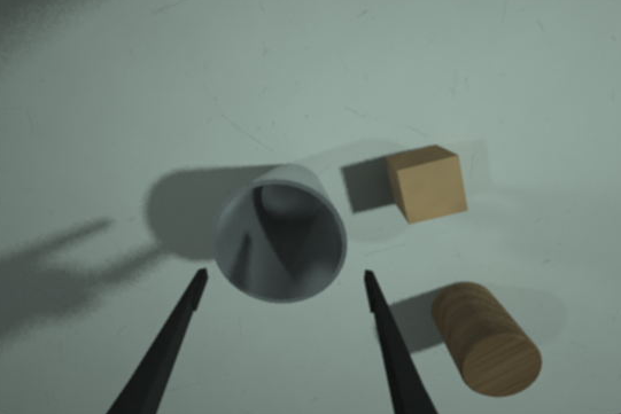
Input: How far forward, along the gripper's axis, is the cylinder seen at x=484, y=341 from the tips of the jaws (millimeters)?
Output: approx. 33 mm
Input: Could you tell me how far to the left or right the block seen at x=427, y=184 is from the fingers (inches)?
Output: right 3.9 in
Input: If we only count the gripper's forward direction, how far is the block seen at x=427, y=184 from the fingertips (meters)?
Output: approx. 0.083 m
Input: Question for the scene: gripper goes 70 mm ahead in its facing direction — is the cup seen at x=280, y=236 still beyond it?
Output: yes
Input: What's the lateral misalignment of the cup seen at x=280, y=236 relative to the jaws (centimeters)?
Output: left 1.2 cm
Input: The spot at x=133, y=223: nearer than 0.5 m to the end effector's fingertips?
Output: yes
